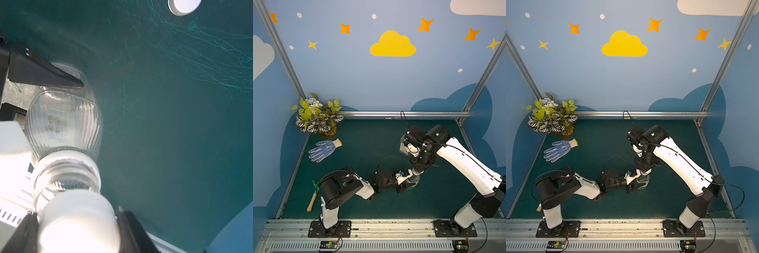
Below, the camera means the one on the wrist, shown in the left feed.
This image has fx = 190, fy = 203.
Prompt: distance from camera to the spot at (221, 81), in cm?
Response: 35.8 cm

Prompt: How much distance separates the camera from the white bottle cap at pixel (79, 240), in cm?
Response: 8.6 cm

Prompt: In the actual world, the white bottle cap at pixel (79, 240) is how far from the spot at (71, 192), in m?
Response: 0.019 m

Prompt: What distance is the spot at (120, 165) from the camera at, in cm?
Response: 37.2 cm

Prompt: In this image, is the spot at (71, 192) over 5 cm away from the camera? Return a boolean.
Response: true

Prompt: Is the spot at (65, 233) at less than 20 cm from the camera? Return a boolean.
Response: true

